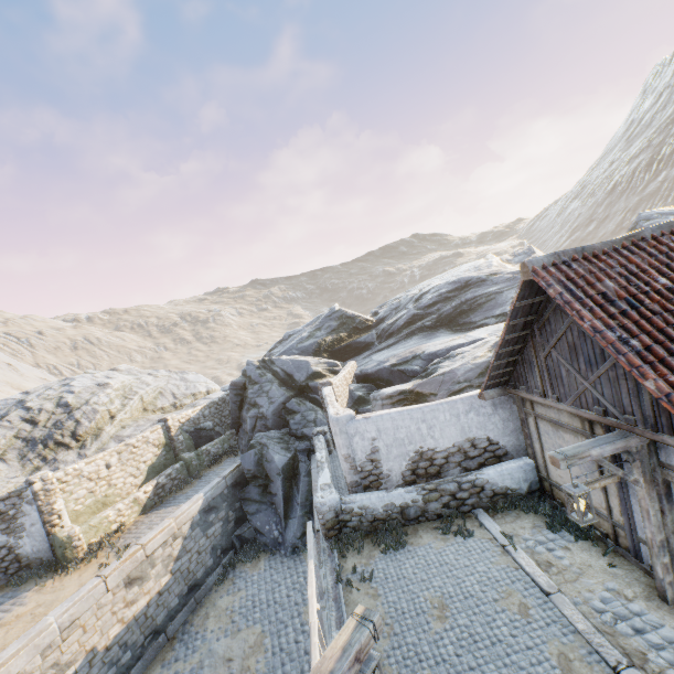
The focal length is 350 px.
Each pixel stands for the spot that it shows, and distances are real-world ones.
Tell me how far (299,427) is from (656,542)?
535 inches

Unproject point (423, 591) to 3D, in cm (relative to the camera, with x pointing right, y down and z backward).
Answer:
(179, 532, -725)

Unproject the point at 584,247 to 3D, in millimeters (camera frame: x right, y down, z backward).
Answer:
(4229, -1515, -6094)

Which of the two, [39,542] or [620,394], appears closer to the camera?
[620,394]

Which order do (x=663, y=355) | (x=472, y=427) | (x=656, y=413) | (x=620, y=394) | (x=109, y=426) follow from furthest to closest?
1. (x=109, y=426)
2. (x=472, y=427)
3. (x=620, y=394)
4. (x=656, y=413)
5. (x=663, y=355)

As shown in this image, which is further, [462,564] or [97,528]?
[97,528]

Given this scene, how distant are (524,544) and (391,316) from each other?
20.2 meters

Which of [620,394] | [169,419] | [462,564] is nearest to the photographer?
[620,394]

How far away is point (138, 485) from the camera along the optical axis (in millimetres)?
15874

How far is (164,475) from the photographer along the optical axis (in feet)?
53.4

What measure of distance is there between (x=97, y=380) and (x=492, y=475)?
2727 cm

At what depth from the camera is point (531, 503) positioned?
345 inches

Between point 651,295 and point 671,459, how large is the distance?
8.30 ft

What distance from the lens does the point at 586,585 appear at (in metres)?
6.46

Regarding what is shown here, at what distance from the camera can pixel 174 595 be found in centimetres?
1269

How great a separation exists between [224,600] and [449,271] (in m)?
25.7

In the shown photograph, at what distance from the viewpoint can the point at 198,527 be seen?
46.9ft

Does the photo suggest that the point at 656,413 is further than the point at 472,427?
No

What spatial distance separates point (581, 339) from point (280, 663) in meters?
11.8

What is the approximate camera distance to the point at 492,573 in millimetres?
7268

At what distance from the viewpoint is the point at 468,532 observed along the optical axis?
27.8 feet

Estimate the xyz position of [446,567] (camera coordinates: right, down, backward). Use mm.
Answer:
(2417, 5123, -7730)

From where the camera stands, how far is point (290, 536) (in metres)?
14.9
